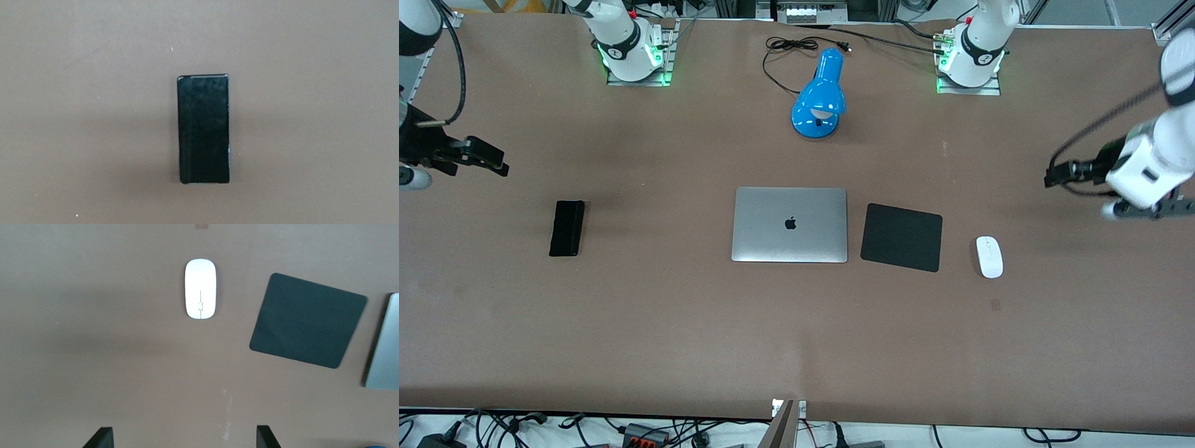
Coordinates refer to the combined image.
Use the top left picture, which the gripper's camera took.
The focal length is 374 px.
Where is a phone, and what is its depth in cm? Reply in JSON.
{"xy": [203, 130], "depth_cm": 53.1}
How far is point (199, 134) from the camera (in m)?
0.53
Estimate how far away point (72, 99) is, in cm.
53.3
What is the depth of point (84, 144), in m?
0.54
